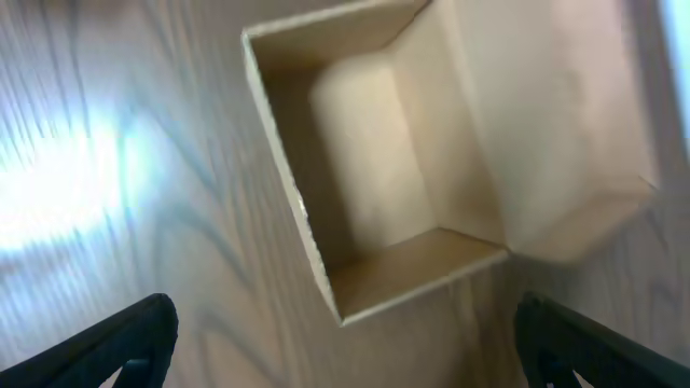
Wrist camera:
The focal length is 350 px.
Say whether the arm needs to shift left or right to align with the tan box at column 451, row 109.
right

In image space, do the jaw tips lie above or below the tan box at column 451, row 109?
below

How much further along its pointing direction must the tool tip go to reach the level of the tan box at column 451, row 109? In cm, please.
19.3 cm

